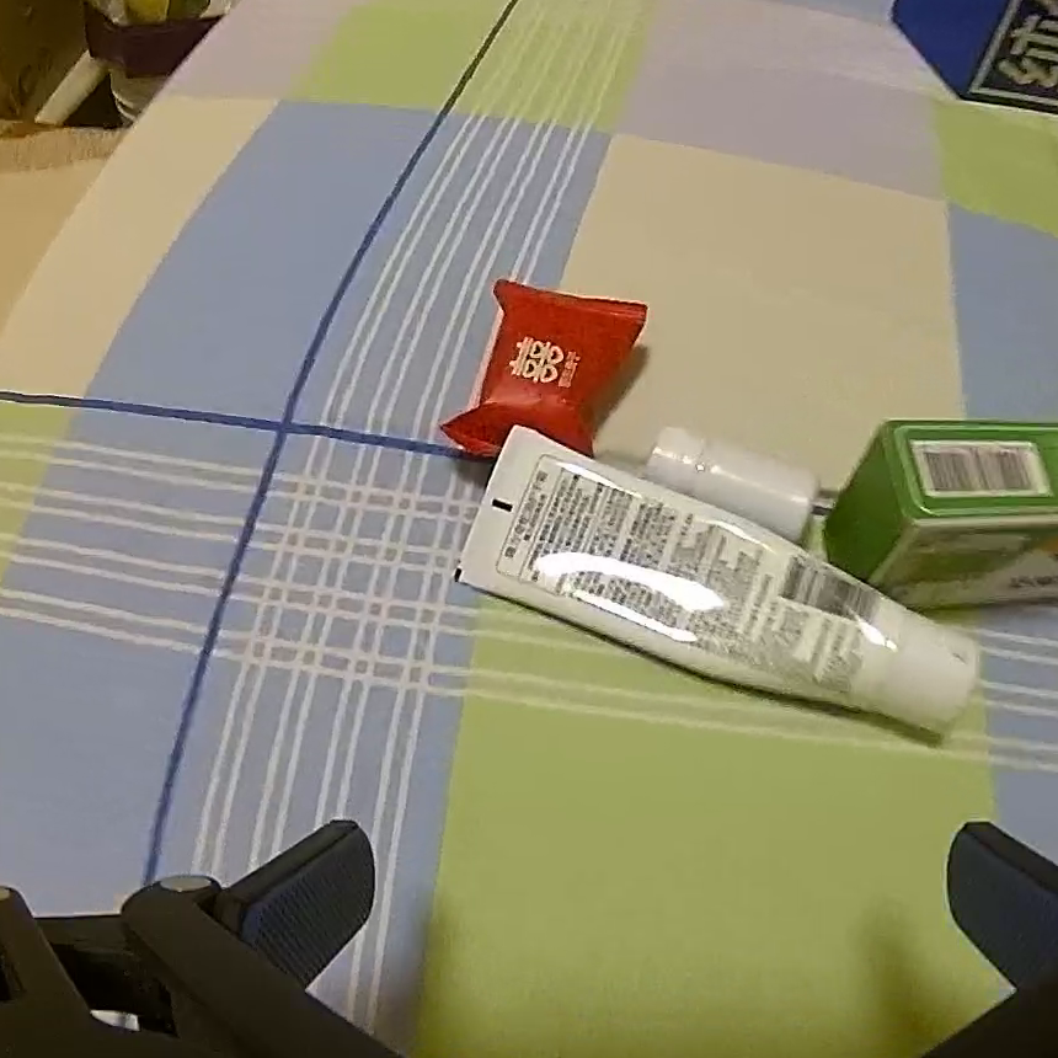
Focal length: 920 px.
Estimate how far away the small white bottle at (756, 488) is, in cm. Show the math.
Physical size ≈ 4.9 cm
Edges: (653, 443), (813, 513)
Apparent size = sqrt((813 - 653)^2 + (513 - 443)^2) = 175 px
Depth = focal length * physical size / apparent size = 920 * 4.9 / 175 = 25.8 cm
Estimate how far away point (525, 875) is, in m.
0.22
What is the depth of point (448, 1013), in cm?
19.7
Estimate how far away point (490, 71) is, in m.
0.36
